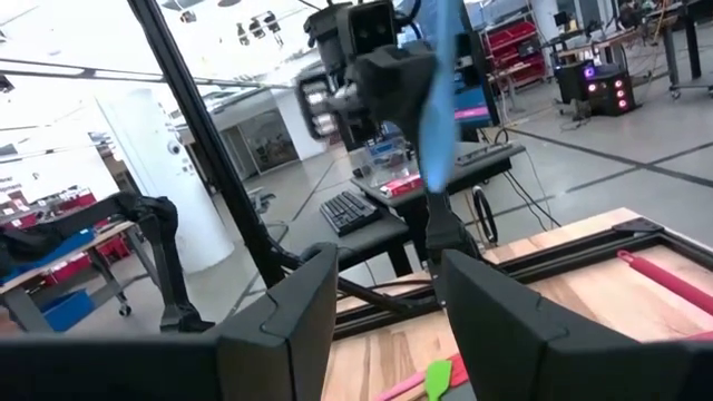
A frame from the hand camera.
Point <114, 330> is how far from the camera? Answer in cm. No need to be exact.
It's 351 cm away.
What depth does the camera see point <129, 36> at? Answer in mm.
The camera is 3713 mm from point <129, 36>.
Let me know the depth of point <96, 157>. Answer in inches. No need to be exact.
I'd say 185 in.
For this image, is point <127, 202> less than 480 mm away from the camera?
No
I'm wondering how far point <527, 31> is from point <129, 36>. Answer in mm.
~5323 mm
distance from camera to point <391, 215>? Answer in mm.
Roughly 1160 mm from the viewpoint.
